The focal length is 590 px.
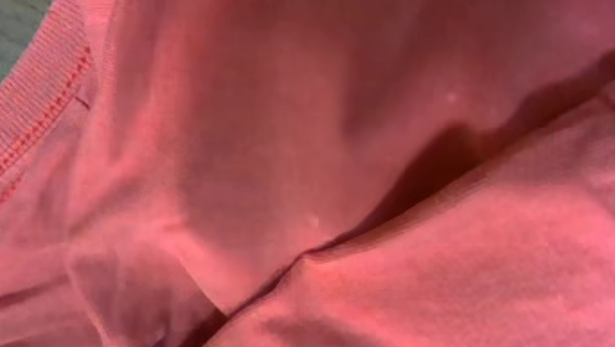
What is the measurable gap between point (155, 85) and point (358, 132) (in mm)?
53

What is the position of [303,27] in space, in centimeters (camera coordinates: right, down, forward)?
(-0.2, -3.5, 14.7)

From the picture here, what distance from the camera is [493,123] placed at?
0.511 ft

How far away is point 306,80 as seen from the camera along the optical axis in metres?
0.149

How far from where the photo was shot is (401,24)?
15.0 cm

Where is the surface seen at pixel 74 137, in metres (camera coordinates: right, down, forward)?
(-0.065, -0.010, 0.156)

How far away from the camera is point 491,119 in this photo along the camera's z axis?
0.156 meters

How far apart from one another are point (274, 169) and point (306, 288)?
33 mm

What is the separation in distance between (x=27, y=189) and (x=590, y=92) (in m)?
0.151

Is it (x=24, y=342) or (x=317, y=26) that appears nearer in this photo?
(x=317, y=26)

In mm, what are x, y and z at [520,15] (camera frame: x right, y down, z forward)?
(49, -37, 151)

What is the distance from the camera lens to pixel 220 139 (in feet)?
0.492

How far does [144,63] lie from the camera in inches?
5.69

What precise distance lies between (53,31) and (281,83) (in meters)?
0.064

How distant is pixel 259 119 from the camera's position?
0.492ft

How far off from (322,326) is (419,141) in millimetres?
56

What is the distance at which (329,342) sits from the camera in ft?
0.535

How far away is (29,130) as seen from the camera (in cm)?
15.6

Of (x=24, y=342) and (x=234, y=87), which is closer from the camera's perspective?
(x=234, y=87)

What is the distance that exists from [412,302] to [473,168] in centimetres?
3.8
